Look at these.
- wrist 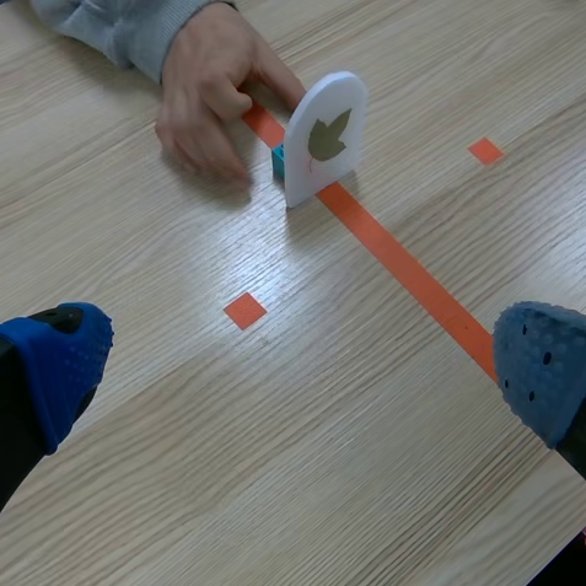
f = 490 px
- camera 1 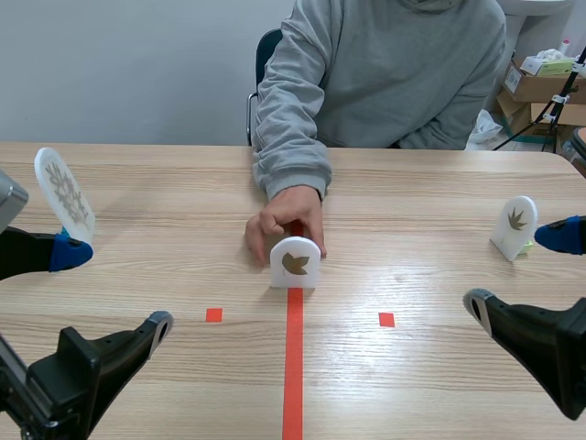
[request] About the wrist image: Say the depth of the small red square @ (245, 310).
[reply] 309 millimeters.
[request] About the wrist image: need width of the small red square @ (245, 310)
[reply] 21 millimeters.
